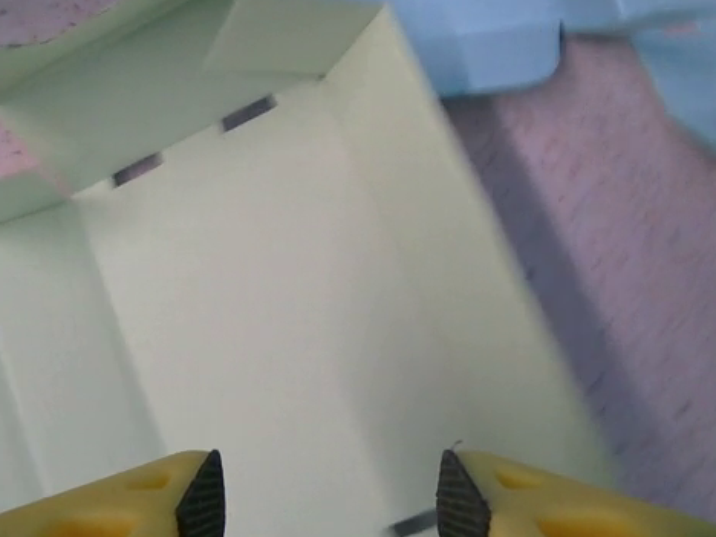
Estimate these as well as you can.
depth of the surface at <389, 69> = 18 centimetres
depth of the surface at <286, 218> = 22 centimetres
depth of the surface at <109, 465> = 19 centimetres
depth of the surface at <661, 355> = 24 centimetres
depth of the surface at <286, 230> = 22 centimetres
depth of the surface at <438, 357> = 21 centimetres
